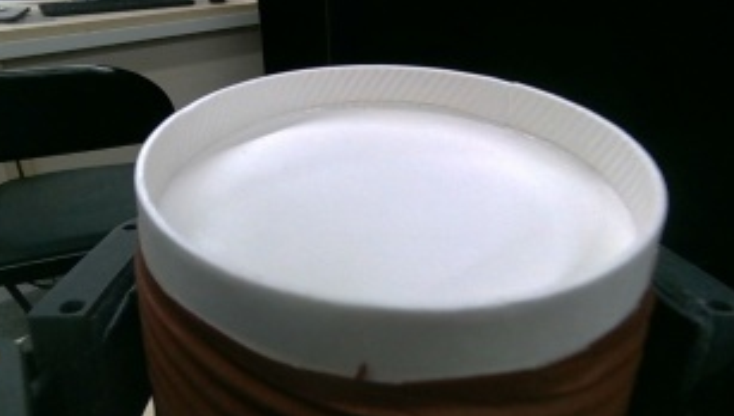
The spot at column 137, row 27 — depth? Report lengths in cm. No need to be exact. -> Approximately 139 centimetres.
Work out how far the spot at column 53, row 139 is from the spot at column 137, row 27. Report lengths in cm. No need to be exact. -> They're about 65 centimetres apart.
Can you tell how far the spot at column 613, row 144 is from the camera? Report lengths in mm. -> It's about 88 millimetres away.
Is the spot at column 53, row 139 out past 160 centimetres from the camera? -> No.
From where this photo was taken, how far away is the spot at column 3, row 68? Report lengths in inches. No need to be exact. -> The spot at column 3, row 68 sits about 47 inches away.
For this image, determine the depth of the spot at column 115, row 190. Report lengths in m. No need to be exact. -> Maybe 1.14 metres.
